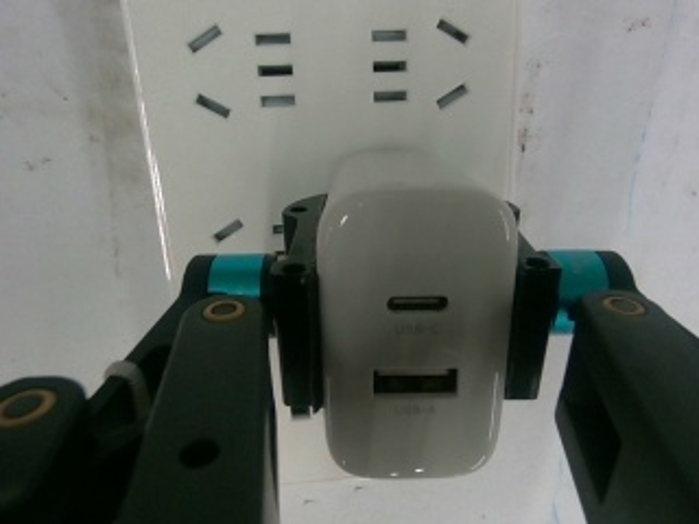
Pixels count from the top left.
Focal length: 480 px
depth reading for the spot at pixel x=256, y=29: 4.0 inches
distance camera to the spot at pixel x=420, y=498: 7.1 inches
the spot at pixel x=217, y=70 → the spot at pixel x=628, y=73 length: 4.6 inches
depth to the spot at pixel x=492, y=400: 3.5 inches
spatial distance the spot at pixel x=306, y=341 to the spot at pixel x=492, y=400: 1.4 inches
depth margin the spot at pixel x=628, y=73 over the spot at pixel x=306, y=341: 2.2 inches
the spot at pixel x=420, y=498–the spot at pixel x=418, y=374 distance: 4.7 inches
the spot at pixel x=217, y=70 camera range: 4.1 inches
